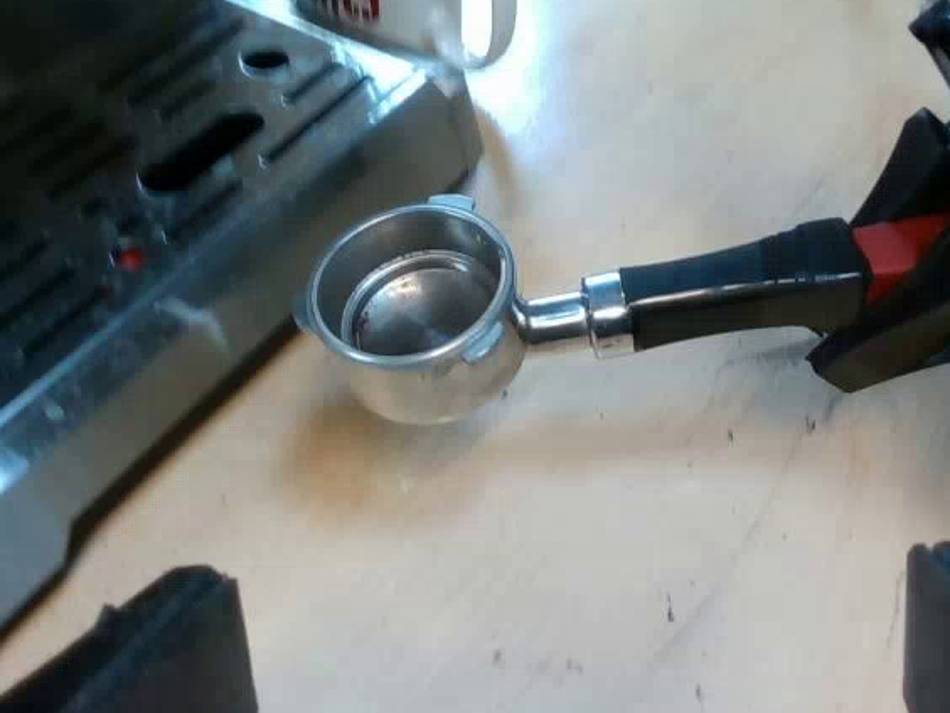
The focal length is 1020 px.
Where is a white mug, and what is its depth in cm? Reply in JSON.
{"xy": [413, 12], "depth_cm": 41.1}
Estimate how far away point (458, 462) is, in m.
0.36
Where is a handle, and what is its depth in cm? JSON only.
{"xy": [802, 277], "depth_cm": 29.6}
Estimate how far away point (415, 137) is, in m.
0.40
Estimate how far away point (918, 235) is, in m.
0.30
